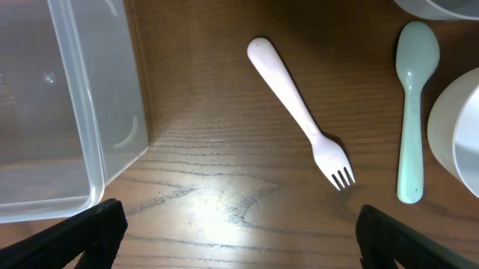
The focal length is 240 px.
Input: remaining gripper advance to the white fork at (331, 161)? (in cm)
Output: 11.8 cm
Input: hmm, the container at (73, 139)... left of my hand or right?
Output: left
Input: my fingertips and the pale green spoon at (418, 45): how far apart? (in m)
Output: 0.207 m
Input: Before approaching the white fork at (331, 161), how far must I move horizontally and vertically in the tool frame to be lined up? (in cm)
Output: 8.5 cm to the right / 4.2 cm down
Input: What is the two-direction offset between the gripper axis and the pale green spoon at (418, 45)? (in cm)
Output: 14.6 cm to the right / 5.5 cm up
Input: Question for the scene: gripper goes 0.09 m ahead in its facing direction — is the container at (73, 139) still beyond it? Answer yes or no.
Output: yes
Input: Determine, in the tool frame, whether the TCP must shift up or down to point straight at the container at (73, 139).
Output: down
